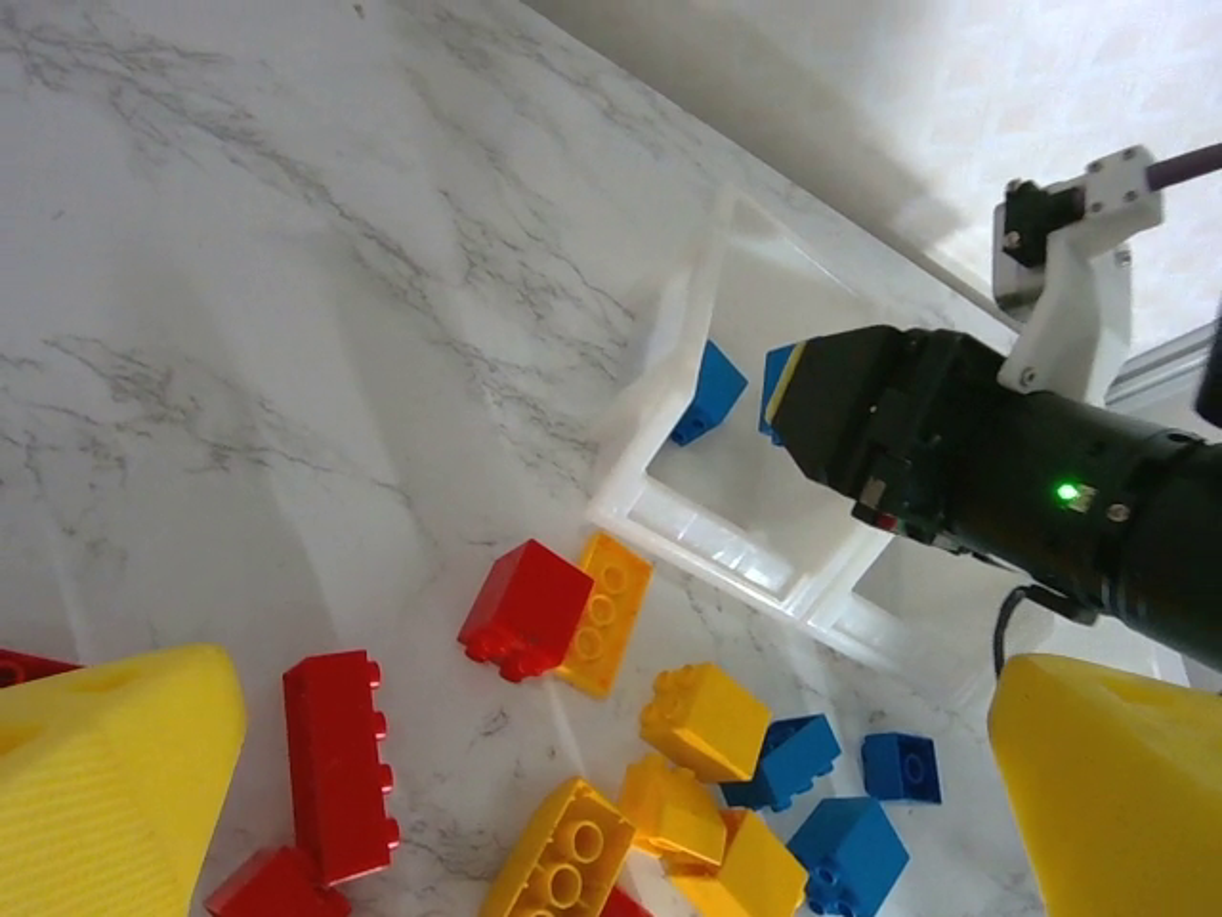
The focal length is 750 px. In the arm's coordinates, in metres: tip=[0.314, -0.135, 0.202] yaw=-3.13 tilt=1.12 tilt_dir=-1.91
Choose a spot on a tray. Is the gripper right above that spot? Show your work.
Tray: pixel (657, 423)
Where the gripper would land: (271, 781)
Gap right in the image: about 0.105 m
Gap up in the image: about 0.135 m
Image right, in the arm's axes = (cos(yaw), sin(yaw)) = (cos(-3.13), sin(-3.13)) = (-1.000, -0.012)
Image up, in the arm's axes = (-sin(yaw), cos(yaw)) = (0.012, -1.000)
Move = gap right * image right + gap up * image up = 0.105 * (-1.000, -0.012) + 0.135 * (0.012, -1.000) = (-0.103, -0.136) m
Target = tip + move = (0.314, -0.135) + (-0.103, -0.136) = (0.211, -0.271) m
Distance to move = sqrt((-0.103)^2 + (-0.136)^2) = 0.171 m
Lined up (within 0.02 m)? 0.171 >= 0.02, so no
